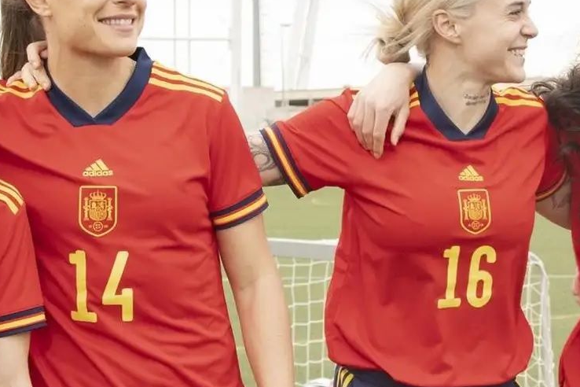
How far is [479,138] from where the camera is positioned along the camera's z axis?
3880mm

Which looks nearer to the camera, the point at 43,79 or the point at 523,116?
the point at 43,79

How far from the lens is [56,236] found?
3.18 meters

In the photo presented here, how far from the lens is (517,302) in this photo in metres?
3.94

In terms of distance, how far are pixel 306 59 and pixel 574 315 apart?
157ft

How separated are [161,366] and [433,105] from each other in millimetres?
1144

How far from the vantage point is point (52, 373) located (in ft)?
10.5

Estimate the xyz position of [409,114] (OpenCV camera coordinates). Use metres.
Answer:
(0.32, -0.21, 3.89)

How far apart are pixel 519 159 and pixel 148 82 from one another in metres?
1.09

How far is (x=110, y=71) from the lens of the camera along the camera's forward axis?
3.33m

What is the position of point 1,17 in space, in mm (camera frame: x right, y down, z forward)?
(-692, -421, 3559)

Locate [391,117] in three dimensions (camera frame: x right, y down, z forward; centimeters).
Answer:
(27, -20, 383)

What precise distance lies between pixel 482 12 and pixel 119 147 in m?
1.13

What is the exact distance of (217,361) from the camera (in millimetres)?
3263

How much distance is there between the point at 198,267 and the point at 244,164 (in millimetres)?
271

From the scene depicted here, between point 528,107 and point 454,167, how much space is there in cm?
35

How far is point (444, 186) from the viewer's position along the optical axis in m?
3.76

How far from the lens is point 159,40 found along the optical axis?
3472cm

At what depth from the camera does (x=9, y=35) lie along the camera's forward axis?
356cm

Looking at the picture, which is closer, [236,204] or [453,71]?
[236,204]

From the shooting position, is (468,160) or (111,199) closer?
(111,199)
